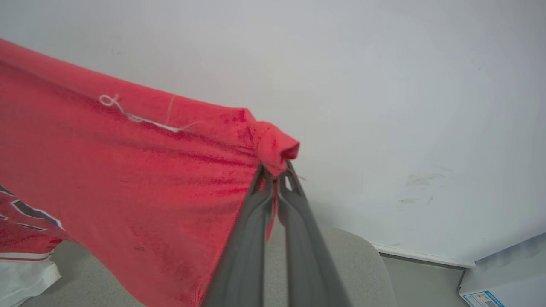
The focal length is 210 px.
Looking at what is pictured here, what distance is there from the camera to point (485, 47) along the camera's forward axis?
1.051 ft

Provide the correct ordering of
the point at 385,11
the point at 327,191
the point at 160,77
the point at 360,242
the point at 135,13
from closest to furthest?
the point at 385,11
the point at 135,13
the point at 160,77
the point at 360,242
the point at 327,191

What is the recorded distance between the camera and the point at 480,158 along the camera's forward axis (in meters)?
0.460

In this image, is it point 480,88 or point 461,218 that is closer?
point 480,88

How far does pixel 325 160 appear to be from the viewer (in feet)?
1.694

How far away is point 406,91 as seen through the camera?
15.10 inches

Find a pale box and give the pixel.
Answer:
(503, 277)

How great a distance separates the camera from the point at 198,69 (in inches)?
15.87

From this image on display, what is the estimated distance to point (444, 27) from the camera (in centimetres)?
31.2

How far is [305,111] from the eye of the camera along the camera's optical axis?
436mm

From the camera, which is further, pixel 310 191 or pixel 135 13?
pixel 310 191

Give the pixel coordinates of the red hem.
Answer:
(277, 146)

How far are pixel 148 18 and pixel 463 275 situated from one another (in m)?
1.330

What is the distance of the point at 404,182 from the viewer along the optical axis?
53.7cm

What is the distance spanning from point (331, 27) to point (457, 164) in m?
0.440

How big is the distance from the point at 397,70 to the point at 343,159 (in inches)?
8.76

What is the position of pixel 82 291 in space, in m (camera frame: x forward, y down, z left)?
(0.308, 0.219, 0.295)

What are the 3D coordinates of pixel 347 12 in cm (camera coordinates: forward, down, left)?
(31.7, -21.6, -11.8)

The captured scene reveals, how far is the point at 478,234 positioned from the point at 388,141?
562 mm
